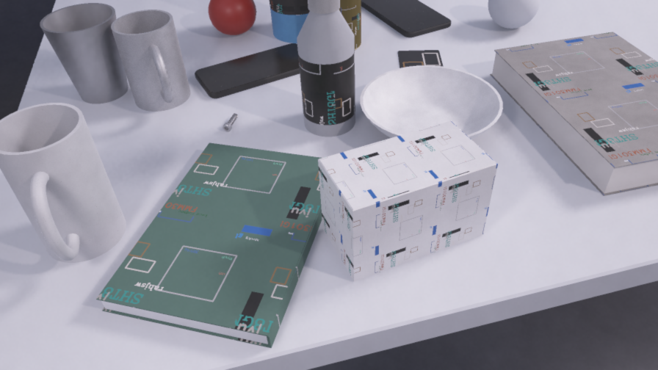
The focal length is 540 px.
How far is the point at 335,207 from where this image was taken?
408 millimetres

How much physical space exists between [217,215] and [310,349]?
0.15 metres

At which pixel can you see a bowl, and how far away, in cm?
[430,100], 60.2 cm

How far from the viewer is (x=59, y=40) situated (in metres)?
0.57

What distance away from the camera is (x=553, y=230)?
1.486 feet

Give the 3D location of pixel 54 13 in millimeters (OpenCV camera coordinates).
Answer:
(-311, -195, 611)

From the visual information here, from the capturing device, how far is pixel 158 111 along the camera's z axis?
0.62m

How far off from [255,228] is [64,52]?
1.055 ft

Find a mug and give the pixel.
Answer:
[63, 180]

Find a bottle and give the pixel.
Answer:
(327,70)

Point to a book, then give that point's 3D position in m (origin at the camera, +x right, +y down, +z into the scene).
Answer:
(224, 247), at (-0.084, 0.050, 0.433)

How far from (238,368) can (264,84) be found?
0.38m

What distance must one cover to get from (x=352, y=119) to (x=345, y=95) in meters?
0.04

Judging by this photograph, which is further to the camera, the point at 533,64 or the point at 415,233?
the point at 533,64

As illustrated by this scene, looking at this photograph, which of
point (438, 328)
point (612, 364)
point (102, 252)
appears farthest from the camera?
point (612, 364)

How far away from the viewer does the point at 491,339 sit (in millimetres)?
1248

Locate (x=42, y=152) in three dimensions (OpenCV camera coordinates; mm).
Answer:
(-201, -23, 378)

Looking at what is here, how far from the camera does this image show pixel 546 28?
2.423 ft

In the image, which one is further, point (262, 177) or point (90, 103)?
point (90, 103)

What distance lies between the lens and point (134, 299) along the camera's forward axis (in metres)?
0.40

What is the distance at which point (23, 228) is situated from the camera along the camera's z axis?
481mm
